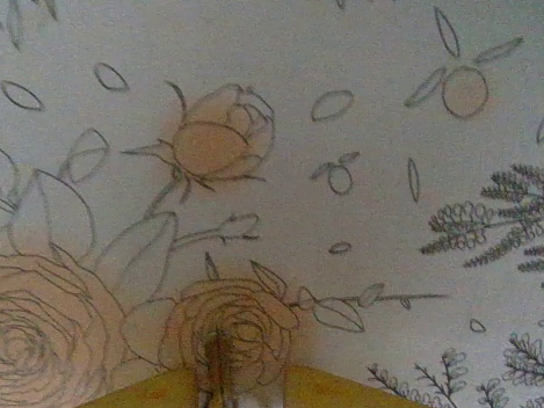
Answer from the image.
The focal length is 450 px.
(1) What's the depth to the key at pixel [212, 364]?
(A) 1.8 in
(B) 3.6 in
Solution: B
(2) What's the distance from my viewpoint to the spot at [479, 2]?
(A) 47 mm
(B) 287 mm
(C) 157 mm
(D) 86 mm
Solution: D
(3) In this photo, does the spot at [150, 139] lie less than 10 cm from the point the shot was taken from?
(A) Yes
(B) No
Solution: A
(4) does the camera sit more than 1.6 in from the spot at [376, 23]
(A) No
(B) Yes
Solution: B
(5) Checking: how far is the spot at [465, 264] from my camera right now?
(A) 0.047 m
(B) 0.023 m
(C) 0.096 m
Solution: C
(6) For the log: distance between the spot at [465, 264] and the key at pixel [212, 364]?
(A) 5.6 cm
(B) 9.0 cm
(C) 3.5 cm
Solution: A
